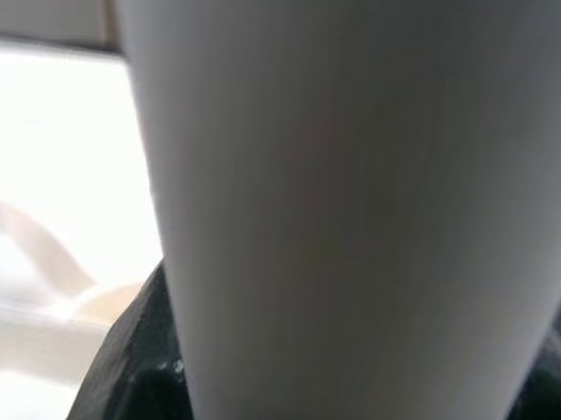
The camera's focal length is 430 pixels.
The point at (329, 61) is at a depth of 40 mm.
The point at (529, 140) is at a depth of 45 mm.
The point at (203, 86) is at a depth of 45 mm.
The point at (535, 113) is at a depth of 44 mm.
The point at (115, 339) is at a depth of 64 mm.
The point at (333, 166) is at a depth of 45 mm.
